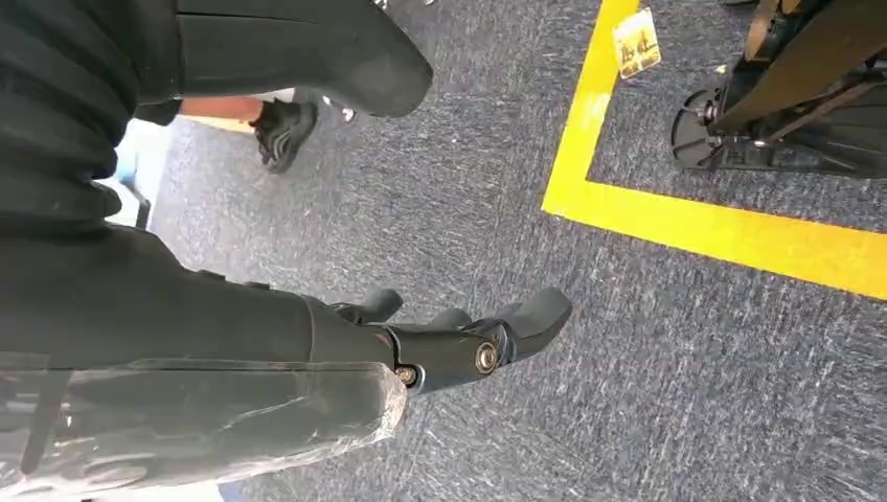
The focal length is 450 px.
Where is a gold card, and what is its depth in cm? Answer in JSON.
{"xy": [638, 54], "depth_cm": 65.2}
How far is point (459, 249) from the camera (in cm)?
86.1
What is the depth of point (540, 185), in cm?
74.7
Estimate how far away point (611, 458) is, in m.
0.607
